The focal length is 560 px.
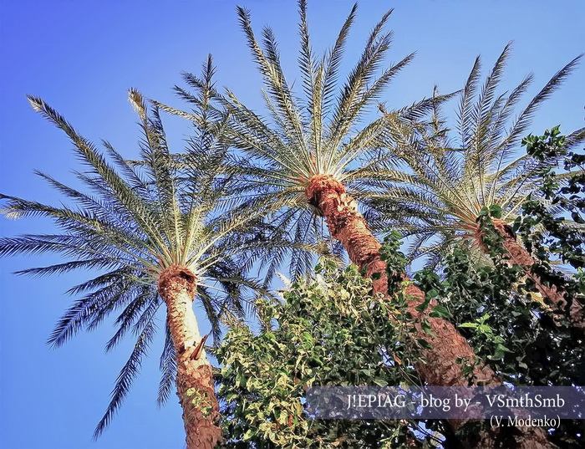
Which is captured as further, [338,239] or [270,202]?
[270,202]

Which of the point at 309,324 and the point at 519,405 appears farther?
the point at 309,324

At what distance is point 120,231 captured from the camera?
10.3 metres

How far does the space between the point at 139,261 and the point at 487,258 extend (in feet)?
21.0

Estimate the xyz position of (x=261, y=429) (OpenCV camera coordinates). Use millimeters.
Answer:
(-207, 1392, 3791)

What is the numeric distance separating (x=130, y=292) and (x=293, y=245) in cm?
382

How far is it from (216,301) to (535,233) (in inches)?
321

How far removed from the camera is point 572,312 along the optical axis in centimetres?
460

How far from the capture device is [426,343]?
4.25 meters

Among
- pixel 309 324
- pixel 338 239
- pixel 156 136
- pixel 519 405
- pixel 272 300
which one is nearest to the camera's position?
pixel 519 405

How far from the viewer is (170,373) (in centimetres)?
1222

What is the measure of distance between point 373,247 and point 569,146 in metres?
5.75

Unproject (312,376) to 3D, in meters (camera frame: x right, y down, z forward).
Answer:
(0.15, 1.12, 4.09)

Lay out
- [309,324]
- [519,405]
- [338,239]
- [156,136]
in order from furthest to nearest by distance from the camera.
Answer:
[156,136] → [338,239] → [309,324] → [519,405]

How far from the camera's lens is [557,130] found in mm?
4742

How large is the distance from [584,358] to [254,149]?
786 cm

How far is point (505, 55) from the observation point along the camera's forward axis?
38.8 feet

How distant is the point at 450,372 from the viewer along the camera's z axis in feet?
16.9

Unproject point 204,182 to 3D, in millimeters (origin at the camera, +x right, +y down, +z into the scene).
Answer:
(-1601, -759, 10125)

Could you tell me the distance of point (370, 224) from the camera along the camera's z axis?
11875 millimetres

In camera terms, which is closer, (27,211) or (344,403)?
(344,403)

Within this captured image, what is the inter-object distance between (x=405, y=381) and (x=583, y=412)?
3.90 ft

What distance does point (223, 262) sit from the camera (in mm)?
11852
